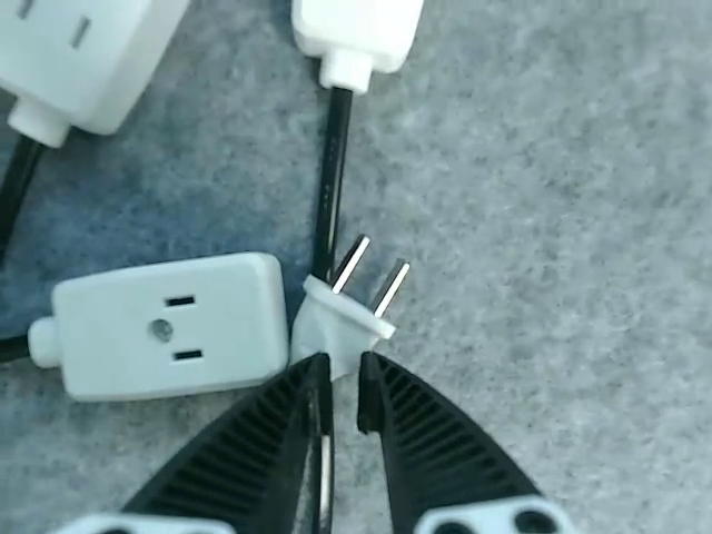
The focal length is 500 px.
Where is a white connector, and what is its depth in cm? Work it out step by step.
Position in the image: (186, 327)
Edges: (30, 348), (285, 314)
Apparent size = √((285 − 30)² + (348 − 314)²) = 257 px
Actual size ≈ 7.0 cm
Depth = focal length × actual size / apparent size = 500 × 7.0 / 257 = 13.6 cm
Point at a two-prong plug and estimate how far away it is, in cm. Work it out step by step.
Position in the image: (335, 325)
Edges: (305, 297), (382, 316)
Apparent size = √((382 − 305)² + (316 − 297)²) = 79 px
Actual size ≈ 2.3 cm
Depth = focal length × actual size / apparent size = 500 × 2.3 / 79 = 14.6 cm
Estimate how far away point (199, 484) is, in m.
0.085
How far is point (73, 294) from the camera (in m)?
0.134
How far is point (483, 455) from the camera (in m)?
0.091
